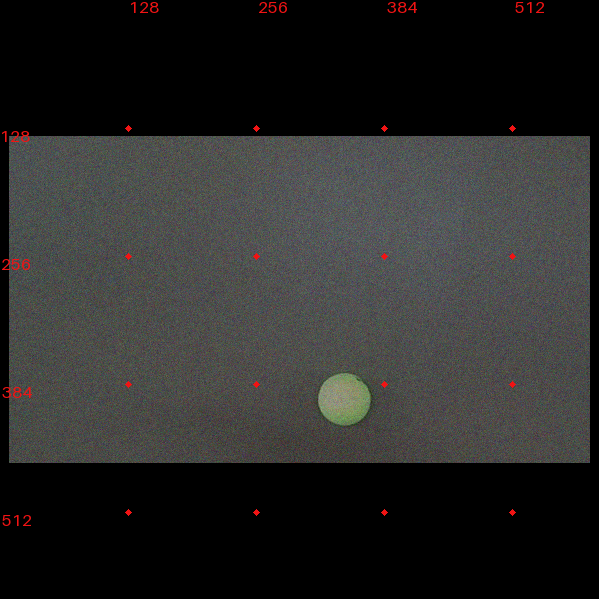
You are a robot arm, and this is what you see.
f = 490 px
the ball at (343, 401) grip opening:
6.7cm.
